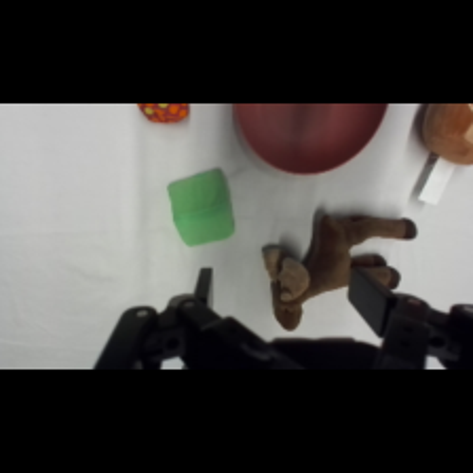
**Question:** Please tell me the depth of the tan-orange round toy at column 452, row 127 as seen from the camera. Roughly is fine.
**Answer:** 29 centimetres.

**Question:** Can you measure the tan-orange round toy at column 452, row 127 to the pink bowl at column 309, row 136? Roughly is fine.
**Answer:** 16 centimetres.

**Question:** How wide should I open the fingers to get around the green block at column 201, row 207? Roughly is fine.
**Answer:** 8 centimetres.

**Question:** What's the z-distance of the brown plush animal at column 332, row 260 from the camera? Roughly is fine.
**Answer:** 36 centimetres.

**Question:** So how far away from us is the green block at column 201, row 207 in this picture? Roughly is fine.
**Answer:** 34 centimetres.

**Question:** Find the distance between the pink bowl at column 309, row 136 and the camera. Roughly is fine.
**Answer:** 35 centimetres.

